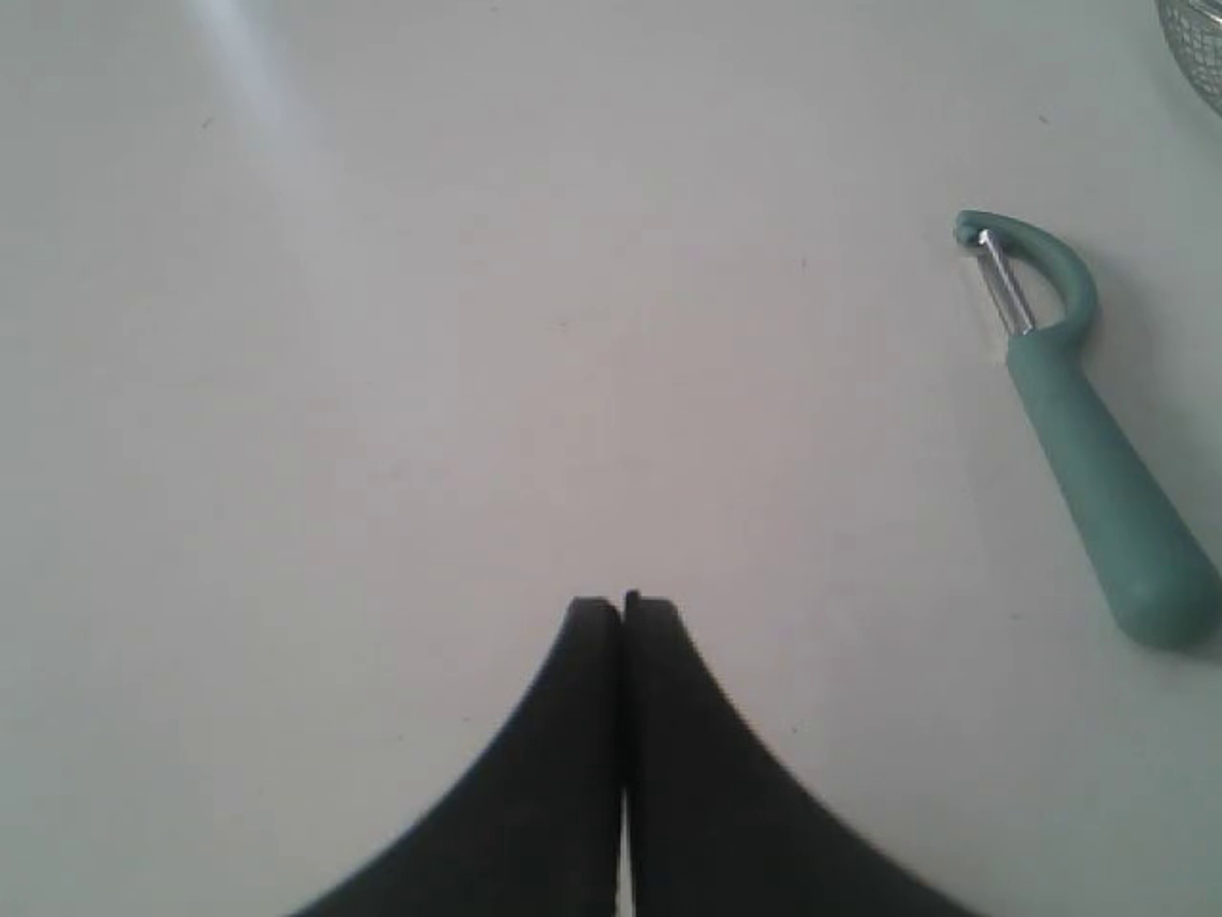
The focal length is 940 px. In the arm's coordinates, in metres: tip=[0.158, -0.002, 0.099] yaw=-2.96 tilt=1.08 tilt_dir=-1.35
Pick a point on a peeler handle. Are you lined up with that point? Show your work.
Peeler handle: pixel (1159, 583)
Spot straight below the gripper: (655, 901)
Gap right in the picture ≈ 0.118 m
Gap up in the picture ≈ 0.059 m
Picture right, in the arm's axes = (cos(yaw), sin(yaw)) = (cos(-2.96), sin(-2.96)) = (-0.984, -0.181)
Picture up, in the arm's axes = (-sin(yaw), cos(yaw)) = (0.181, -0.984)
Move = gap right * picture right + gap up * picture up = 0.118 * (-0.984, -0.181) + 0.059 * (0.181, -0.984) = (-0.105, -0.079) m
Target = tip + move = (0.158, -0.002) + (-0.105, -0.079) = (0.053, -0.081) m
Length of the move = sqrt((-0.105)^2 + (-0.079)^2) = 0.131 m
Lined up (within 0.02 m)? 0.131 >= 0.02, so no
